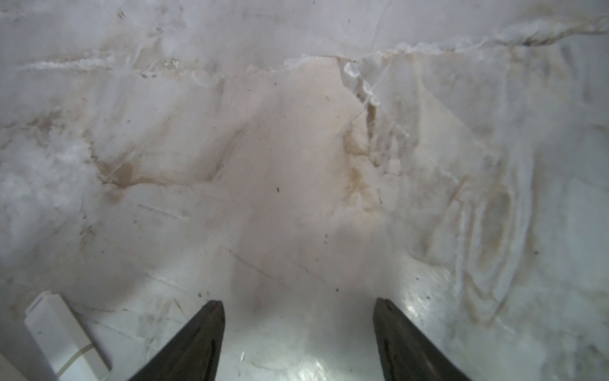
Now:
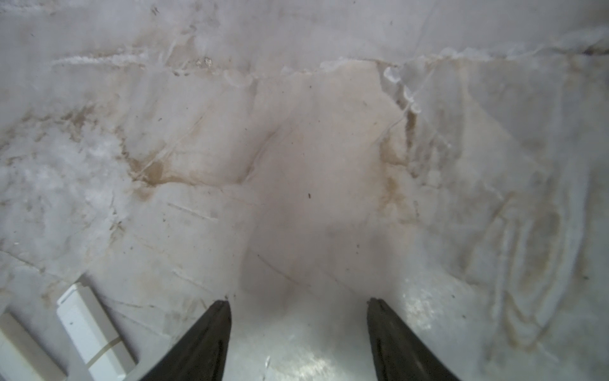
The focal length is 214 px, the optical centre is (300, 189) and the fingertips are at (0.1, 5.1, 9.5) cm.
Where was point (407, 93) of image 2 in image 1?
[366, 86]
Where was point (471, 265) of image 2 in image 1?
[433, 247]
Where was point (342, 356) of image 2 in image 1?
[315, 345]
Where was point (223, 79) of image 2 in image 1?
[191, 79]
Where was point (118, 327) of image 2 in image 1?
[90, 334]
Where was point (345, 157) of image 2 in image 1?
[310, 151]
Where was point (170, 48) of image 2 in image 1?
[137, 51]
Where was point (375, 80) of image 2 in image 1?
[336, 75]
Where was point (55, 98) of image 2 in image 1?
[20, 104]
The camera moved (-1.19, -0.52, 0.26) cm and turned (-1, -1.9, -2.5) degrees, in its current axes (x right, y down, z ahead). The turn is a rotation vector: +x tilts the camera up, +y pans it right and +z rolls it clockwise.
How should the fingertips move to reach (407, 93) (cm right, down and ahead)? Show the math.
In image 1: (366, 86)
Lens distortion: small
Without the rotation = (366, 86) rotated by (1, 1.9, 2.5) degrees = (379, 83)
Shift in x = 379 − 407 = -28 px
Pixels from centre = 379 − 300 = 79 px
Depth = (focal length × move right − pixels from centre × move ahead) / shift = (214 × (-1.19) − 79 × 0.26) / (-28) = (-254.66 − 20.54) / (-28) = -275.2 / (-28) = 9.8 cm
Right of the camera ≈ 5.0 cm
Down from the camera ≈ -4.1 cm
Offset = (right, down, depth) − fingertips = (5.0, -4.1, 9.8) − (0.1, 5.1, 9.5) = (4.9, -9.2, 0.3) cm
Between the fingers? no
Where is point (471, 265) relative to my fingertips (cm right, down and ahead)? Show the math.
In image 1: (433, 247)
Lens distortion: small
Without the rotation = (433, 247) rotated by (1, 1.9, 2.5) degrees = (440, 250)
Shift in x = 440 − 471 = -31 px
Pixels from centre = 440 − 300 = 140 px
Depth = (focal length × move right − pixels from centre × move ahead) / shift = (214 × (-1.19) − 140 × 0.26) / (-31) = (-254.66 − 36.4) / (-31) = -291.06 / (-31) = 9.4 cm
Right of the camera ≈ 7.6 cm
Down from the camera ≈ 3.1 cm
Offset = (right, down, depth) − fingertips = (7.6, 3.1, 9.4) − (0.1, 5.1, 9.5) = (7.5, -2.0, -0.1) cm
Between the fingers? no
